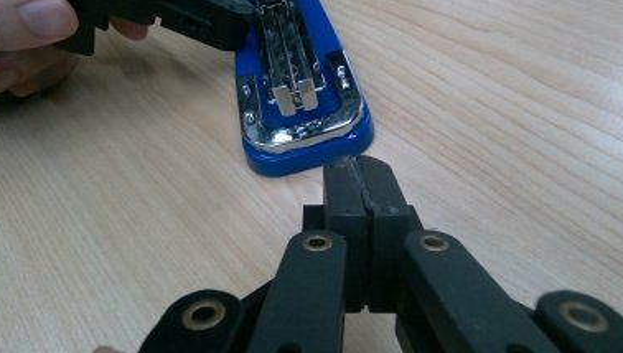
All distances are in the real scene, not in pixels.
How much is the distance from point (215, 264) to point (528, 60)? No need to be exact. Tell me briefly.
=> Straight line: 0.17 meters.
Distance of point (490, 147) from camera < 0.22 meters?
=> Yes.
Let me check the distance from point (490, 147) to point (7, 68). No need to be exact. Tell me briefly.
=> 0.22 meters
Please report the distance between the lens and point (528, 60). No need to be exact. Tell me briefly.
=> Roughly 0.17 meters from the viewpoint.
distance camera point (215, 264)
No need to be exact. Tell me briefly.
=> Estimated at 0.14 meters.
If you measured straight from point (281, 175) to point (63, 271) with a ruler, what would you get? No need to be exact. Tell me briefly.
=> Best guess: 0.10 meters.
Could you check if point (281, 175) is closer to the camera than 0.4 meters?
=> Yes.
